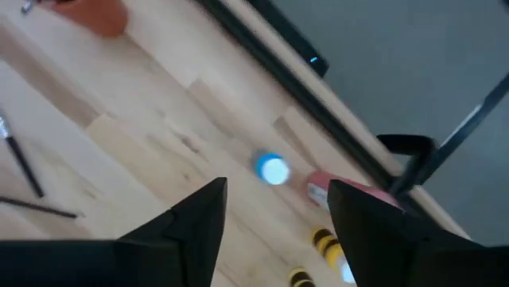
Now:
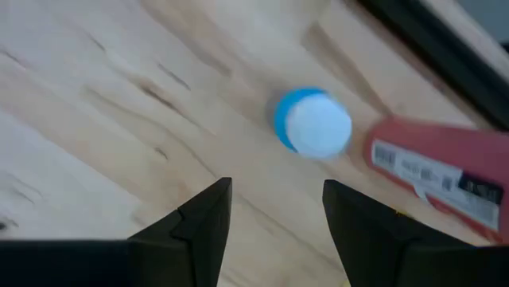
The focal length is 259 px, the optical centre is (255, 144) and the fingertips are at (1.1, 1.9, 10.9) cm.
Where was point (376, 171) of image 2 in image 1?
[309, 199]
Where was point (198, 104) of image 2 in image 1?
[212, 152]
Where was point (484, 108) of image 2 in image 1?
[370, 172]
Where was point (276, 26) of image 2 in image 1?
[260, 115]
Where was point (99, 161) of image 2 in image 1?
[146, 179]
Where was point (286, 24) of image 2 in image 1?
[266, 115]
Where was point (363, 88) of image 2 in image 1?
[305, 154]
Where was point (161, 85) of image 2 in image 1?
[192, 140]
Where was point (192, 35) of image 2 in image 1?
[216, 115]
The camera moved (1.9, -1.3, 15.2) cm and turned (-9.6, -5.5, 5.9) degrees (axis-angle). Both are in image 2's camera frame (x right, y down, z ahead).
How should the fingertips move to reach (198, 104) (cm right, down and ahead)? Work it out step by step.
In image 1: (212, 152)
Lens distortion: small
Corrected for the turn = (212, 152) rotated by (9.6, 5.5, -5.9) degrees = (236, 112)
Parallax in x = 236 - 198 = 38 px
Pixels from centre = 236 - 255 = -19 px
Depth = (focal length · move right - pixels from centre · move ahead) / parallax = (259 · 1.9 - (-19) · 15.2) / 38 = (492.1 - (-288.8)) / 38 = 780.9 / 38 = 20.6 cm
Right of the camera = (x - centre x) · depth / focal length = (198 - 255) · 20.6 / 259 = -4.5 cm
Down from the camera = (y - centre y) · depth / focal length = (104 - 144) · 20.6 / 259 = -3.2 cm
From the fingertips = (right, down, depth) - fingertips = (-4.5, -3.2, 20.6) - (1.1, 1.9, 10.9) = (-5.6, -5.1, 9.7) cm
Between the fingers? no
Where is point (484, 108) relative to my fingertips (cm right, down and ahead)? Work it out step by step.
In image 1: (370, 172)
Lens distortion: small
Corrected for the turn = (370, 172) rotated by (9.6, 5.5, -5.9) degrees = (401, 115)
Parallax in x = 401 - 484 = -83 px
Pixels from centre = 401 - 255 = 146 px
Depth = (focal length · move right - pixels from centre · move ahead) / parallax = (259 · 1.9 - 146 · 15.2) / (-83) = (492.1 - 2219.2) / (-83) = -1727.1 / (-83) = 20.8 cm
Right of the camera ≈ 18.7 cm
Down from the camera ≈ -3.0 cm
From the fingertips = (right, down, depth) - fingertips = (18.7, -3.0, 20.8) - (1.1, 1.9, 10.9) = (17.6, -4.9, 9.9) cm
Between the fingers? no
